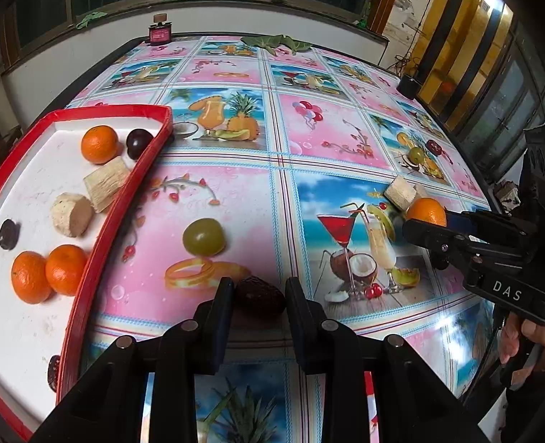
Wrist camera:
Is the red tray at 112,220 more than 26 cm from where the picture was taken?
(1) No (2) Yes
(1)
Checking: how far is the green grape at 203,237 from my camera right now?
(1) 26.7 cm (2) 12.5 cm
(2)
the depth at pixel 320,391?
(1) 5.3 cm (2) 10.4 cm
(2)
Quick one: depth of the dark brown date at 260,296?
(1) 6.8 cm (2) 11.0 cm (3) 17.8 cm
(2)
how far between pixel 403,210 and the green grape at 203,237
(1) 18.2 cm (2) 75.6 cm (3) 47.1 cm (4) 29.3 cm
(1)
